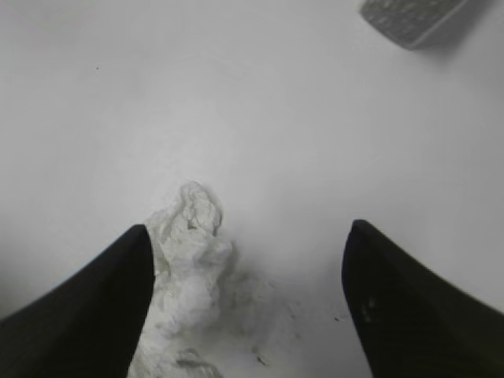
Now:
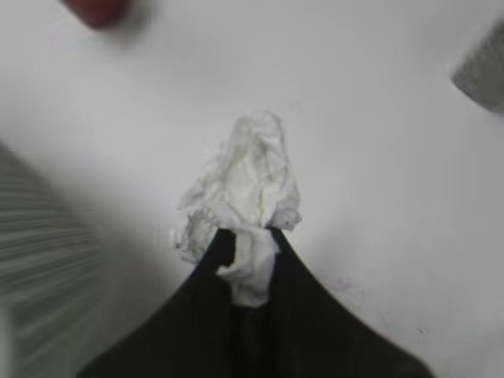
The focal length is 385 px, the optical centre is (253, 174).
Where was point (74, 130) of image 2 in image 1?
out of view
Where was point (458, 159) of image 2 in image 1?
[387, 125]
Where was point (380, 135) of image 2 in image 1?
[297, 98]
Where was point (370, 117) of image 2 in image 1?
[284, 77]
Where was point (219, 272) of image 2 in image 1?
on the gripper
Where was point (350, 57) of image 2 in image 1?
out of view
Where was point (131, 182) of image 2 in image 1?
out of view
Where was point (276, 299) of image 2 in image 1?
on the gripper
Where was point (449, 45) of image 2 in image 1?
out of view
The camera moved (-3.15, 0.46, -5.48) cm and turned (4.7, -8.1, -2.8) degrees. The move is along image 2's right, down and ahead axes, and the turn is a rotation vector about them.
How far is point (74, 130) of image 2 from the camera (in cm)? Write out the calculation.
In image 1: out of view, so can't triangulate
Estimated depth ≈ 29.3 cm
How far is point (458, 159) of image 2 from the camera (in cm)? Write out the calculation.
In image 1: (387, 125)
Lens distortion: small
With the camera's turn undone = (387, 125) rotated by (-4.7, 8.1, 2.8) degrees = (452, 163)
Disparity in x = 452 - 458 = -6 px, too small to triangulate
Estimated depth ≈ 26.4 cm
